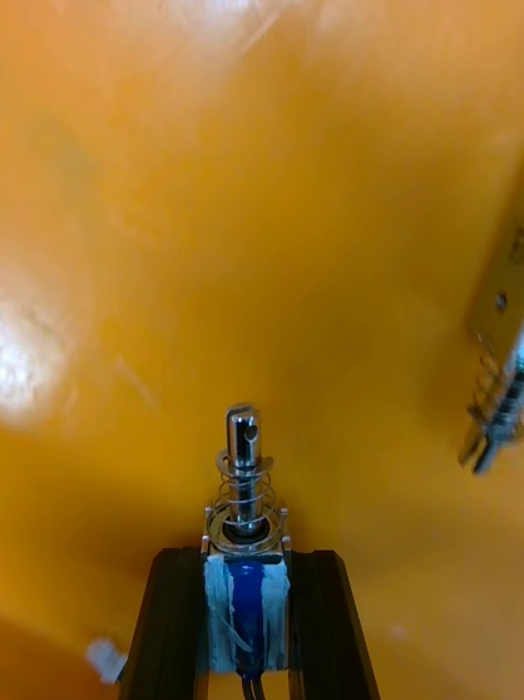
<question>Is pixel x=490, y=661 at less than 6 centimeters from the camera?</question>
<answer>no</answer>
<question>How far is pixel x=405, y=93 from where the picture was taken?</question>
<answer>6.7 centimeters, roughly.</answer>
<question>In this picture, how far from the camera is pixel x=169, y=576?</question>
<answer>About 9.1 centimeters from the camera.</answer>
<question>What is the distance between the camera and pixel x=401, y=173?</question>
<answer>Roughly 7.2 centimeters.</answer>
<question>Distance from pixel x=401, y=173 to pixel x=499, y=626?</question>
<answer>The distance is about 10.2 centimeters.</answer>
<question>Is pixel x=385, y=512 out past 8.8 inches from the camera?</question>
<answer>no</answer>
